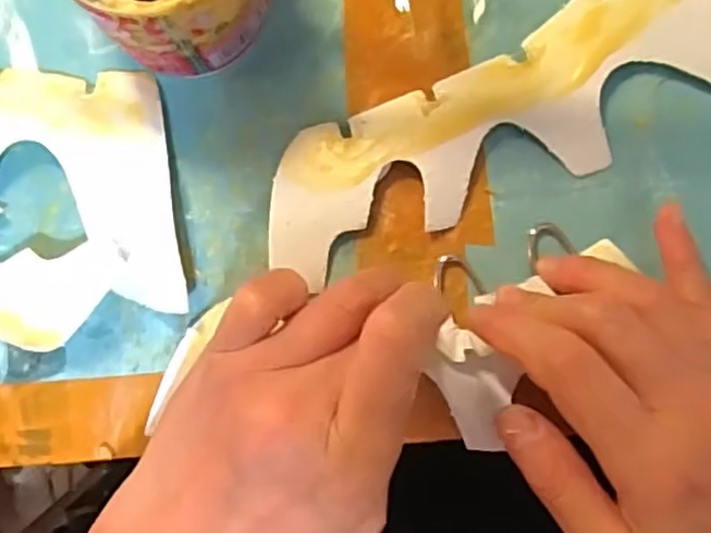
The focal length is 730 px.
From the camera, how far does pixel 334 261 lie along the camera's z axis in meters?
0.284

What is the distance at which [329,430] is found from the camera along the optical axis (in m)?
0.207

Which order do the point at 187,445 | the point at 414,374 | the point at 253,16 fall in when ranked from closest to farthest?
the point at 414,374
the point at 187,445
the point at 253,16

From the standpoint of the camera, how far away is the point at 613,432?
0.740 ft

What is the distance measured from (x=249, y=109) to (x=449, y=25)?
8.4cm

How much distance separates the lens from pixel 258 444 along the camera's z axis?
210mm

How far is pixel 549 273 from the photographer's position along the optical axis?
0.273m

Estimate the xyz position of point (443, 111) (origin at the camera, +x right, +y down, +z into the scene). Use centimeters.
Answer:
(3.3, -5.9, 27.5)

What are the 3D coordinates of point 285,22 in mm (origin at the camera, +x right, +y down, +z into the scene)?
(-28, -97, 284)

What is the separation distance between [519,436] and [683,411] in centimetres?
5.3

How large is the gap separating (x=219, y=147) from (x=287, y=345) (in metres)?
0.099

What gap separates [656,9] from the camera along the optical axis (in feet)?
0.900

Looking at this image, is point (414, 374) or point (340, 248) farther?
point (340, 248)

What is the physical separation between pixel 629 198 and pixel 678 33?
0.063 m

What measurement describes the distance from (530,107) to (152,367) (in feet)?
0.582

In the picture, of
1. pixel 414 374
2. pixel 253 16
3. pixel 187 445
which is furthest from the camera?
pixel 253 16

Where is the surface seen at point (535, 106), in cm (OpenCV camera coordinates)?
(6.7, -6.1, 27.6)

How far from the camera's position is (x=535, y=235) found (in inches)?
11.09

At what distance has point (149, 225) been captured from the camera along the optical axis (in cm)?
26.5

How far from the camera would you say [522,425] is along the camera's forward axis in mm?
255

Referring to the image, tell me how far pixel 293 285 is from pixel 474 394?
0.095 metres

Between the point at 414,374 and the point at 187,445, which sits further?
the point at 187,445

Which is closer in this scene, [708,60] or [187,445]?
[187,445]
